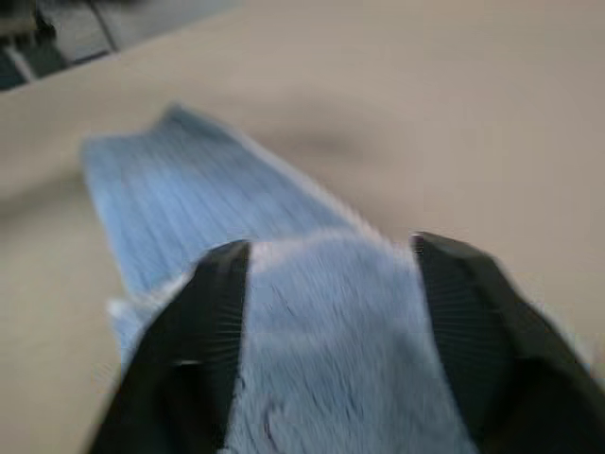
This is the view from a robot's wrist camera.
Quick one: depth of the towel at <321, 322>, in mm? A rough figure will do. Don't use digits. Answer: one hundred twenty-seven millimetres
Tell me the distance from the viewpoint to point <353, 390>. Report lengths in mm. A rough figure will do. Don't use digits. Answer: one hundred six millimetres
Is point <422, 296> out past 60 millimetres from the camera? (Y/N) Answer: Y
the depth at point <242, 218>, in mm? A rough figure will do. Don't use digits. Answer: two hundred eight millimetres
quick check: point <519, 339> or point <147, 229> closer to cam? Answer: point <519, 339>
